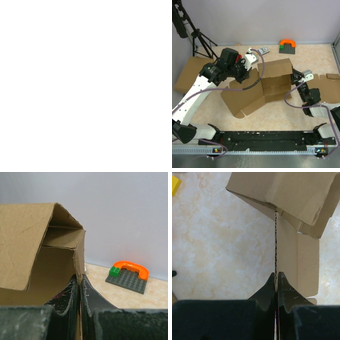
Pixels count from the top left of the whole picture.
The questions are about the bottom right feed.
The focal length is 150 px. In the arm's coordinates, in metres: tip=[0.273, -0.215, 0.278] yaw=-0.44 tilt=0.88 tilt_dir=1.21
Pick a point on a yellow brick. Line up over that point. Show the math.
Yellow brick: at (172, 185)
Spot straight below the gripper: (287, 263)
Offset right in the image ≈ -0.313 m
Offset up in the image ≈ 0.215 m
Image right, in the arm's axes = (cos(yaw), sin(yaw)) = (cos(-0.44), sin(-0.44)) = (0.905, -0.426)
Image up, in the arm's axes = (-sin(yaw), cos(yaw)) = (0.426, 0.905)
Move = offset right × image right + offset up × image up = -0.313 × (0.905, -0.426) + 0.215 × (0.426, 0.905) = (-0.192, 0.328) m
New position = tip + move = (0.273, -0.215) + (-0.192, 0.328) = (0.081, 0.113) m
Distance to move = √((-0.192)² + 0.328²) = 0.380 m
Lined up to begin with (within 0.02 m)? 0.380 ≥ 0.02, so no
